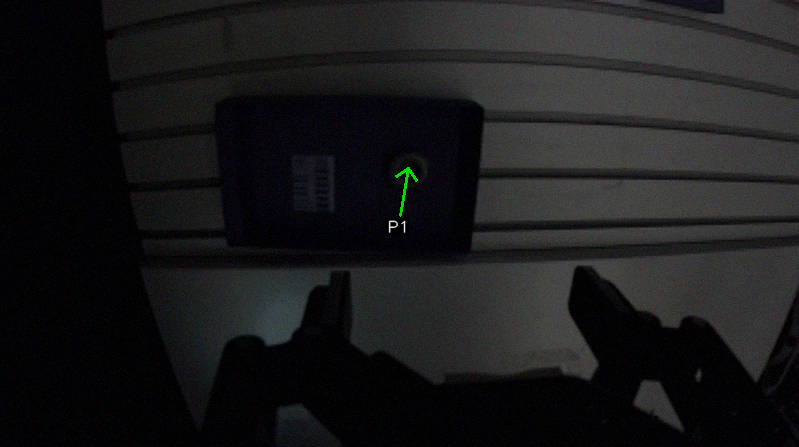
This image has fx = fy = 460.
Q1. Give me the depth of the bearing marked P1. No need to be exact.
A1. 376 mm

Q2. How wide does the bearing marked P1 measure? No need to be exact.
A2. 33 mm

